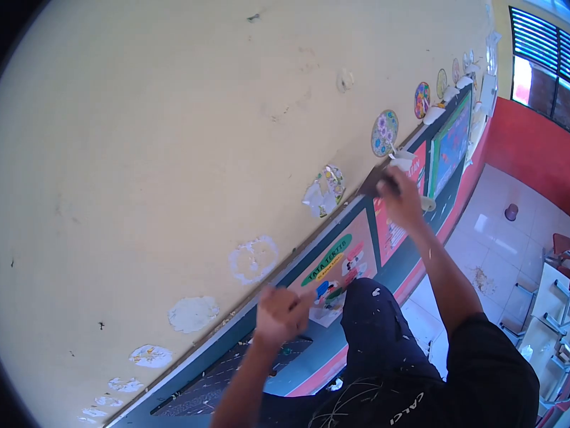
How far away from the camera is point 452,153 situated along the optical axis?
75.6cm

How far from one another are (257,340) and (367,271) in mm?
522

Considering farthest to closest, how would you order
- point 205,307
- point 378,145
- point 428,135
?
point 428,135 > point 378,145 > point 205,307

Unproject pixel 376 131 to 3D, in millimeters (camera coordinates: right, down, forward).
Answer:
(197, -182, 424)

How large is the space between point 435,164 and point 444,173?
187mm

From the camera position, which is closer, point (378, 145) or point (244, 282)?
point (244, 282)

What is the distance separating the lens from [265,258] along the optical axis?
0.409 metres

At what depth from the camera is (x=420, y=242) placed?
324mm

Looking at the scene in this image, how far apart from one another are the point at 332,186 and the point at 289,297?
22.6cm

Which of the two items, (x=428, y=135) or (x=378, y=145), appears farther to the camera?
(x=428, y=135)

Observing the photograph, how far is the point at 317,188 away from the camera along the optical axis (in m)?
0.399

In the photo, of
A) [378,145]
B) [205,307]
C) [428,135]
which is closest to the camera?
[205,307]

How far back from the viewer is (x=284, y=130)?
30.5cm

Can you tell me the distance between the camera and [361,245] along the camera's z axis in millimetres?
595

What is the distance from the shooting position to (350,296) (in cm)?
64.4

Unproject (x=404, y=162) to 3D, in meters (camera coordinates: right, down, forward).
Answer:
(0.281, -0.124, 0.455)

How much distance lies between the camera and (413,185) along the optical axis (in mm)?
335

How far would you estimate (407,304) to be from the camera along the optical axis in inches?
79.34

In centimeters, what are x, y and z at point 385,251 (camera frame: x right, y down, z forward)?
(38.2, 14.3, 76.4)

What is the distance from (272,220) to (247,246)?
0.062 meters

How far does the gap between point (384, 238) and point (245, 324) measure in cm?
52.8

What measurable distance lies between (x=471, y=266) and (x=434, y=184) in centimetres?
206.5
